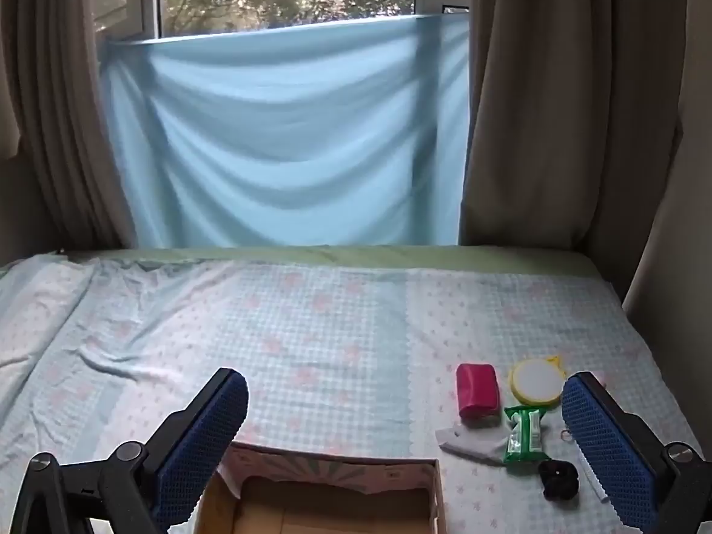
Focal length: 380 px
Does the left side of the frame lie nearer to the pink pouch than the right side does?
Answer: No
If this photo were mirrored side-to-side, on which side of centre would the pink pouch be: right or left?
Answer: Left
